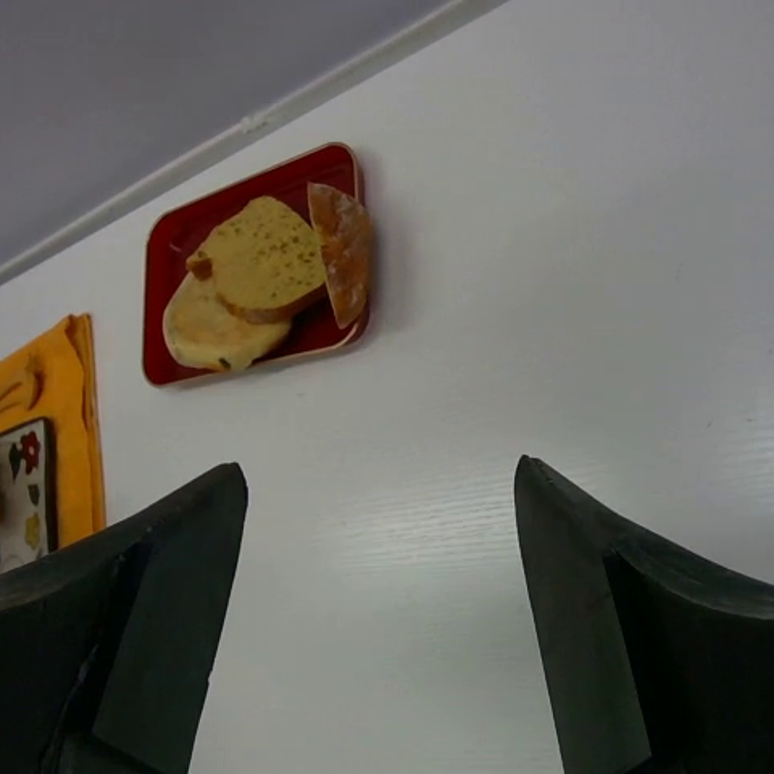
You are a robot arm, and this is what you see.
Prompt: Please estimate the real-world length of the bread @ (342, 224), taking its longest visible dimension.
Response: 8.5 cm

Prompt: Depth estimate for the bread @ (342, 224), please.
Response: 42.0 cm

Prompt: What depth does the camera see the tray @ (181, 229) at?
Response: 58.1 cm

